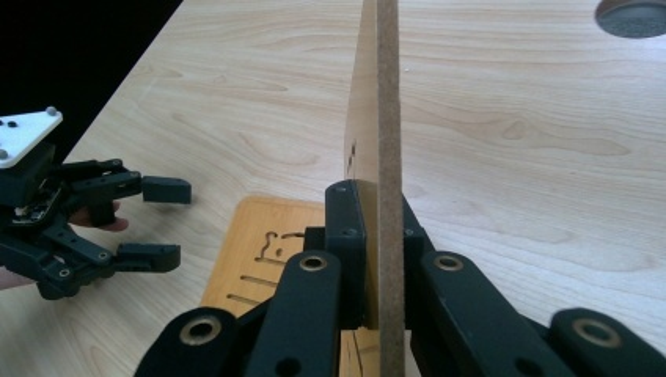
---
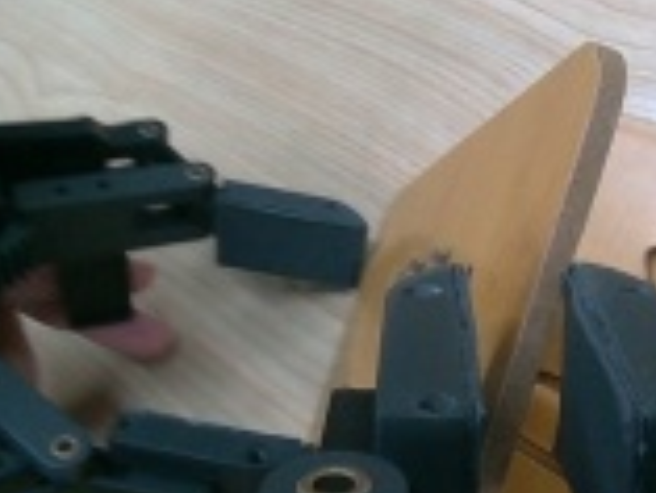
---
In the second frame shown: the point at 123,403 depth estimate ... 29.3cm
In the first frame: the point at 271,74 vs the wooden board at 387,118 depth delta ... 28.0cm
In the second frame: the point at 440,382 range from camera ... 8.1cm
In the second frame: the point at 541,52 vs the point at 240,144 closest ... the point at 541,52
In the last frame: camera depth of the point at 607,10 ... 22.2cm
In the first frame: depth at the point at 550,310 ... 17.0cm
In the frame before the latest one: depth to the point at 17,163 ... 21.1cm
